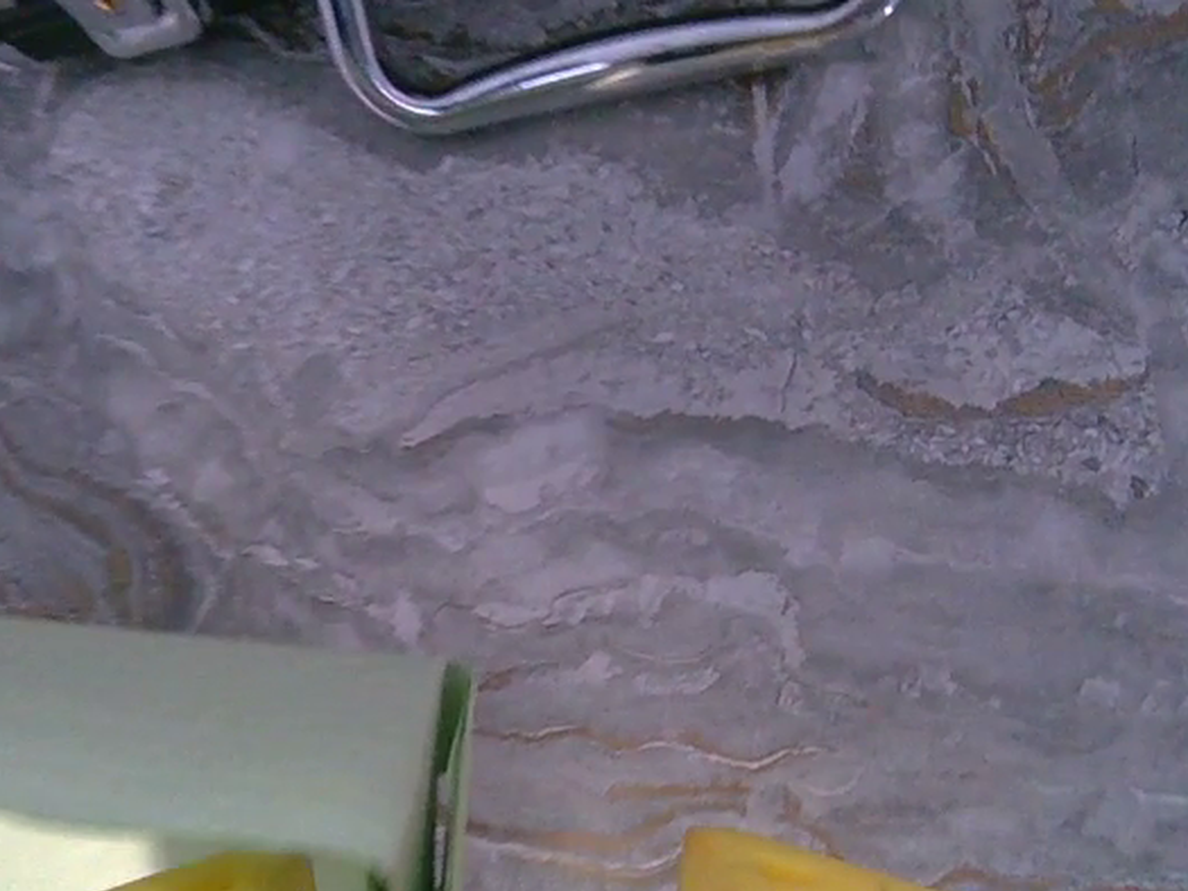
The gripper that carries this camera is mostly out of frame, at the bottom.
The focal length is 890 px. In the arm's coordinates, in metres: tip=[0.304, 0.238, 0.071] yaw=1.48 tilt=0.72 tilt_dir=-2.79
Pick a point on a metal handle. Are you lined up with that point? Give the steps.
Metal handle: at (634, 62)
Spot straight below the gripper: (618, 819)
Offset right in the image ≈ 0.011 m
Offset up in the image ≈ 0.130 m
Image right, in the arm's axes = (cos(yaw), sin(yaw)) = (cos(1.48), sin(1.48)) = (0.091, 0.996)
Image up, in the arm's axes = (-sin(yaw), cos(yaw)) = (-0.996, 0.091)
Move = offset right * image right + offset up * image up = 0.011 * (0.091, 0.996) + 0.130 * (-0.996, 0.091) = (-0.128, 0.023) m
Goal = tip + move = (0.304, 0.238) + (-0.128, 0.023) = (0.176, 0.261) m
Length of the move = sqrt((-0.128)^2 + 0.023^2) = 0.130 m
Lined up (within 0.02 m)? 0.130 >= 0.02, so no
